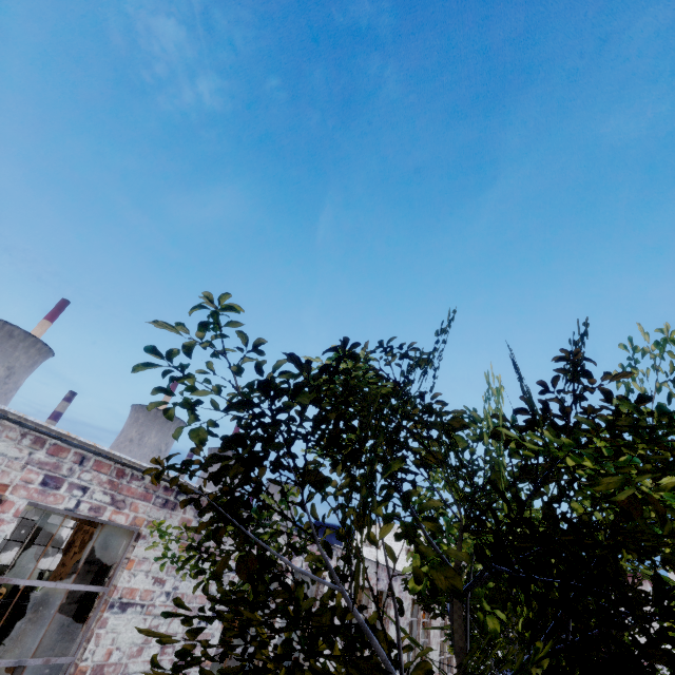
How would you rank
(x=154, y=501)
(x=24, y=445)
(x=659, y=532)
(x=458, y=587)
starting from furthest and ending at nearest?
1. (x=154, y=501)
2. (x=24, y=445)
3. (x=659, y=532)
4. (x=458, y=587)

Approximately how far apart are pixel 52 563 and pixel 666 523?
31193mm

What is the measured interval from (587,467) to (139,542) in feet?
20.2

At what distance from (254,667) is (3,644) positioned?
16.4 meters

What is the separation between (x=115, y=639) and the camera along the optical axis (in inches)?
192

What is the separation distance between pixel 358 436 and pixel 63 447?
4.05 meters

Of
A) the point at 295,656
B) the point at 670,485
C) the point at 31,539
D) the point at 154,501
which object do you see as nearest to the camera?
the point at 670,485

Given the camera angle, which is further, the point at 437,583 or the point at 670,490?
the point at 437,583

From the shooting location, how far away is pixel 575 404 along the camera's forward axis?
3.38 metres

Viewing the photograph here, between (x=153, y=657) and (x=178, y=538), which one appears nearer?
(x=153, y=657)

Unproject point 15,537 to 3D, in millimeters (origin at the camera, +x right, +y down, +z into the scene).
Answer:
(-19407, 12038, 20328)

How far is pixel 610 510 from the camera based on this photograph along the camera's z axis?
328cm

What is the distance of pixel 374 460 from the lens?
10.5 feet

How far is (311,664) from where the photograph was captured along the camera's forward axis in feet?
6.34

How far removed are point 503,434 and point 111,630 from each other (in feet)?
19.8

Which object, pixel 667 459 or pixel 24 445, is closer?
pixel 667 459

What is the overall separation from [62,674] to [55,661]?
28 centimetres

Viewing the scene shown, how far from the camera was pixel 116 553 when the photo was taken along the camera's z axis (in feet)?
52.6

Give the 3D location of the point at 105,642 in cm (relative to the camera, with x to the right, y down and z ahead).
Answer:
(-327, 431, 476)

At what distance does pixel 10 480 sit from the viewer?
4066 mm

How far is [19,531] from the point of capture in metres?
20.5

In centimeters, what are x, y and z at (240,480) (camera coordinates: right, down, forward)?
(-61, 91, 214)

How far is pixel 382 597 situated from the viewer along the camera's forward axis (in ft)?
63.7
